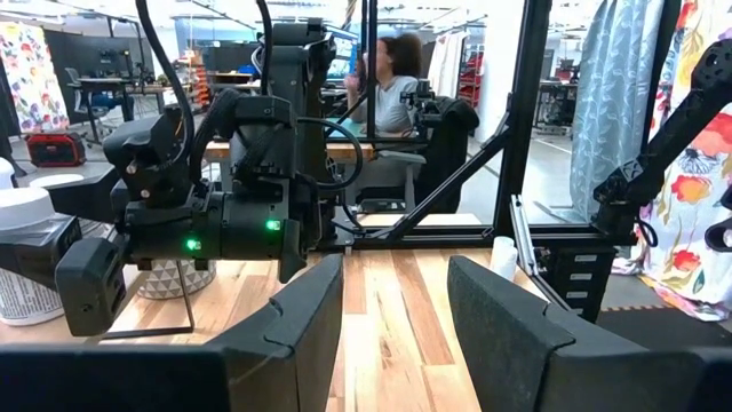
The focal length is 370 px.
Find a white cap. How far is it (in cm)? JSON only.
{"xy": [26, 206], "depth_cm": 27.6}
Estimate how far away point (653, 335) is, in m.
1.825
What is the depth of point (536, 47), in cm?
61.4
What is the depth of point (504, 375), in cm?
7.2
